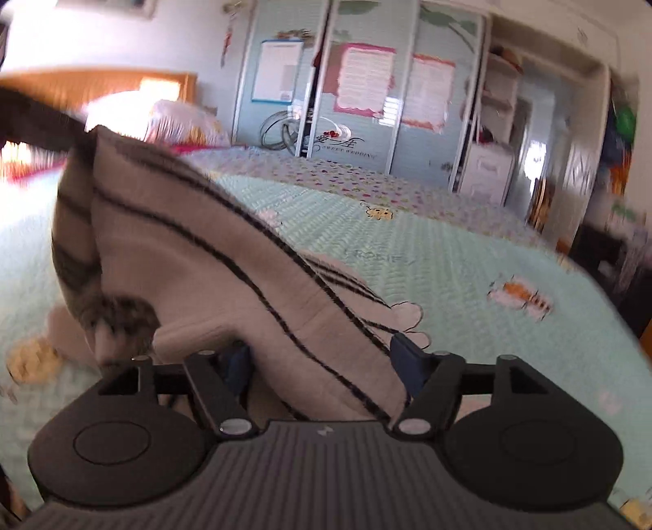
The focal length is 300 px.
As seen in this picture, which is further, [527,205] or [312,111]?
[527,205]

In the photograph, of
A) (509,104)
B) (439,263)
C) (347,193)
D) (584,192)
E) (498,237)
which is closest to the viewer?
(439,263)

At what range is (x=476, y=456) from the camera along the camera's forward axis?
0.159ft

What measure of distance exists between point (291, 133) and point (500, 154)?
1.765m

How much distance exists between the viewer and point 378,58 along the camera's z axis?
2.022 meters

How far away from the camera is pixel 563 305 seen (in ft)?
1.504

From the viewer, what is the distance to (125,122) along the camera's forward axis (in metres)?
1.004

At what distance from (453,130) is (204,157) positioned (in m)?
1.850

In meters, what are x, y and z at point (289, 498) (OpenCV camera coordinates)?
(-0.007, 0.042, 0.043)

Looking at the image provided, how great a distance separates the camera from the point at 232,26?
1.925 meters

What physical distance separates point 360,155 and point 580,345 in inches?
90.35

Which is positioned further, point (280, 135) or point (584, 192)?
point (280, 135)

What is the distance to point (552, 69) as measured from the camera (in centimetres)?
188.5

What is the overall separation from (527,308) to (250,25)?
306.3 cm

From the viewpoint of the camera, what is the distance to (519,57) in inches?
77.82

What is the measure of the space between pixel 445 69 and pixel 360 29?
775mm

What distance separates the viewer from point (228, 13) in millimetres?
1813

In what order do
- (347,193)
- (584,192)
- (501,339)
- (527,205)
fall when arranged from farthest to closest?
1. (527,205)
2. (584,192)
3. (347,193)
4. (501,339)

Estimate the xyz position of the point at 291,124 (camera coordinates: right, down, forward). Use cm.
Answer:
(-31.1, -122.6, 245.6)

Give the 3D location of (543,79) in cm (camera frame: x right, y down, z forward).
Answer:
(224.0, -192.3, 209.9)

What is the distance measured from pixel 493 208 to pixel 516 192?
3.279 metres

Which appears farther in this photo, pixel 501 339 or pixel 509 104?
pixel 509 104

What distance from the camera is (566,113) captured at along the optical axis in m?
2.212
